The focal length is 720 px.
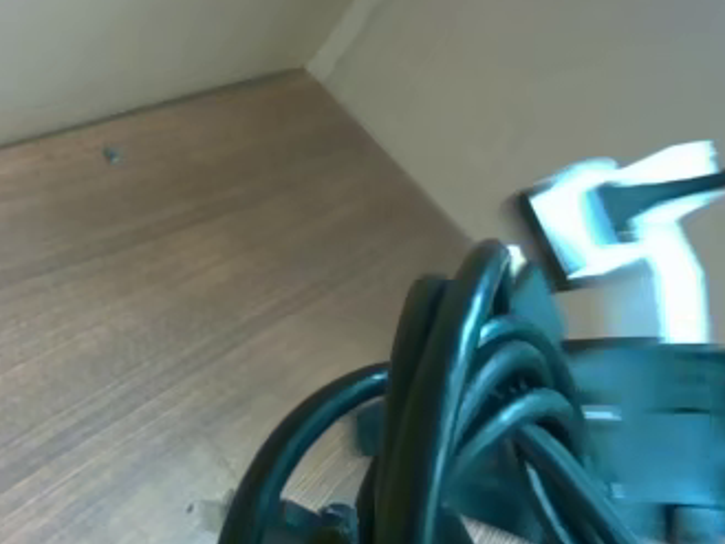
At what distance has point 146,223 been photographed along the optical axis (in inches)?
24.80

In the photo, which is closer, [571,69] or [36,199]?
[36,199]

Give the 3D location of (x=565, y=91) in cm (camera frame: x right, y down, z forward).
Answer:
(22.2, -19.7, 77.6)

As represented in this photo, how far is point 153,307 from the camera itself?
582mm

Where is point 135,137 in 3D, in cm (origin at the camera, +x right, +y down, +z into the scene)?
(-21.3, -12.6, 68.6)

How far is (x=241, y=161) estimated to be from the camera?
2.458 ft

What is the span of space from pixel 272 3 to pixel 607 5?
0.343 meters

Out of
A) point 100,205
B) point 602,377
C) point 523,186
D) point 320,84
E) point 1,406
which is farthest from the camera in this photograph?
point 320,84

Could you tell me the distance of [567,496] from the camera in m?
0.115

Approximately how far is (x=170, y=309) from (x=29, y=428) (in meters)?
0.151

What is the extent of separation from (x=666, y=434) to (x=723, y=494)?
1.14 inches

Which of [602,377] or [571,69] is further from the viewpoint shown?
[571,69]

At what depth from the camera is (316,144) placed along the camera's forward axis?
841 millimetres

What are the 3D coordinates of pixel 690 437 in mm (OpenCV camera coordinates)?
(96, 48, 203)

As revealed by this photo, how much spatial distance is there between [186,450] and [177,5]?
0.374m

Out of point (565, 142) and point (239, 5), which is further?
point (565, 142)

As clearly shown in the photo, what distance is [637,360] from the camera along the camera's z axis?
202mm

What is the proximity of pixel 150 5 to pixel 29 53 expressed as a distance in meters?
0.110

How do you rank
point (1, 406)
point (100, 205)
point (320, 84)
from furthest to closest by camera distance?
point (320, 84), point (100, 205), point (1, 406)

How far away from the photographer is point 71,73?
59.1 centimetres

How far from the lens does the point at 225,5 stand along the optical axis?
0.679 metres

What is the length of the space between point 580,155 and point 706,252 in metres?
0.171

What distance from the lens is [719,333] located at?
774mm
